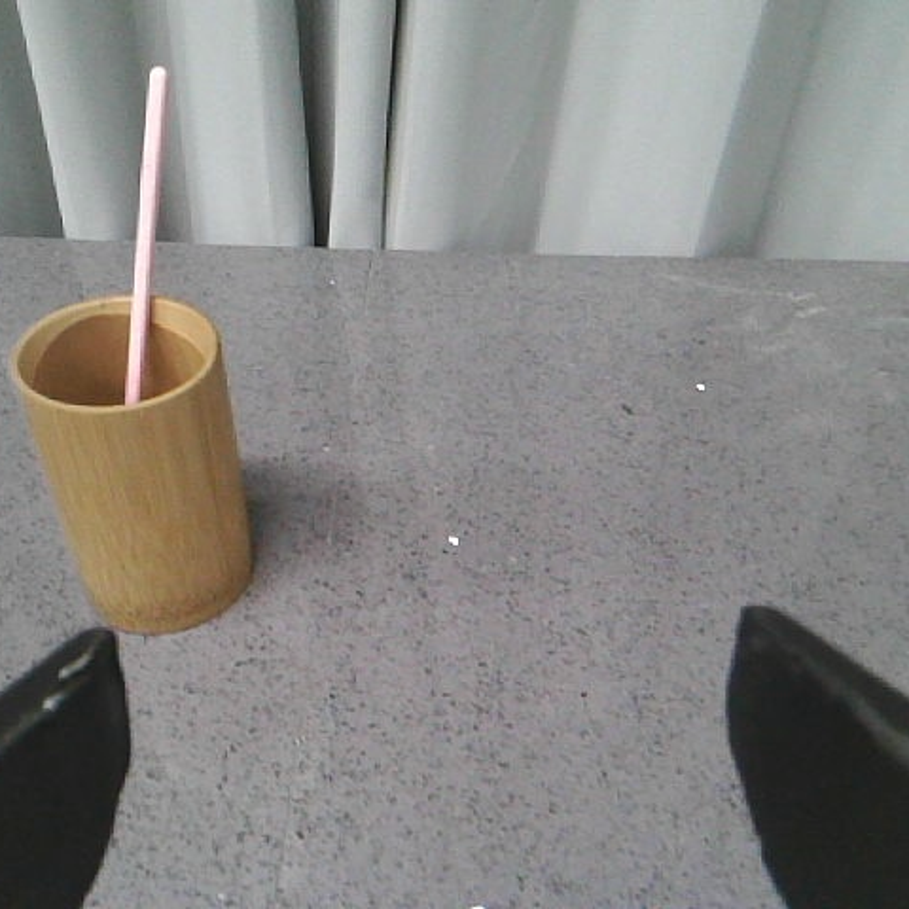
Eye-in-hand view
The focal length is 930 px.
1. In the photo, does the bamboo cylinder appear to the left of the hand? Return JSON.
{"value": true}
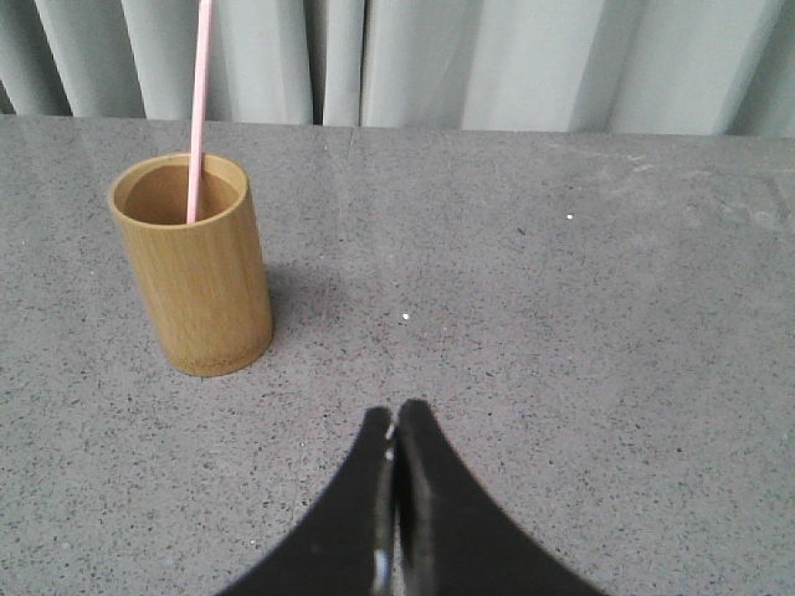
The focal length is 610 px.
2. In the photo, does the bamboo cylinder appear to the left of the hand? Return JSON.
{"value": true}
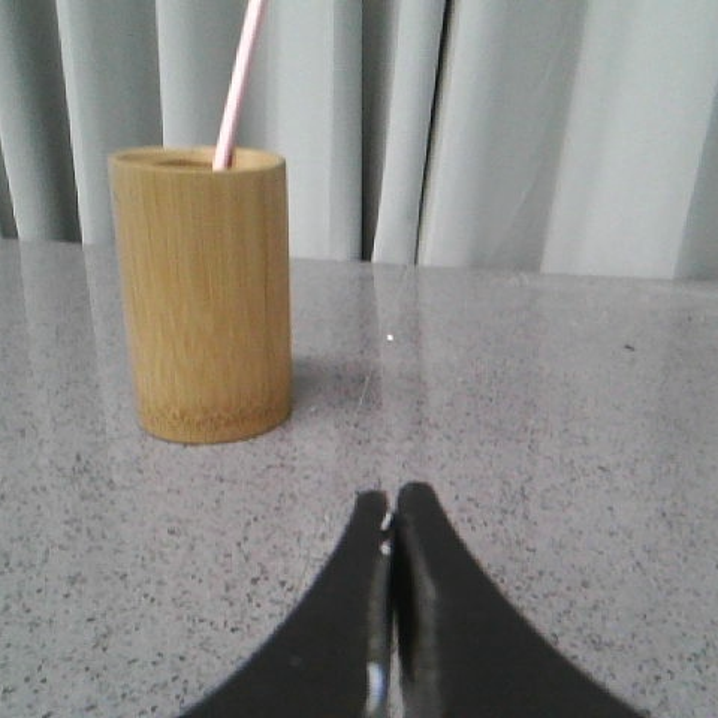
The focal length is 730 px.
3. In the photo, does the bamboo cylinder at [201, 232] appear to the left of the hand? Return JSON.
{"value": true}
